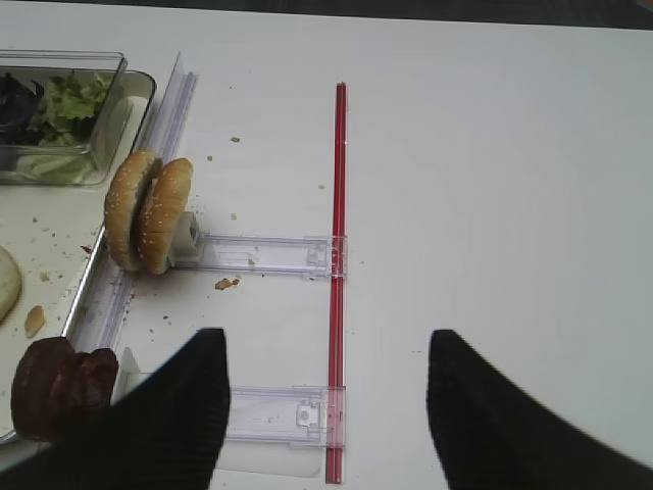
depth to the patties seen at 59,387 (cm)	27.5
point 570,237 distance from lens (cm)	42.8
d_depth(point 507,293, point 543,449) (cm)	32.3
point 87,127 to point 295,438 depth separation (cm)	13.6
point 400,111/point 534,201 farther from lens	point 400,111
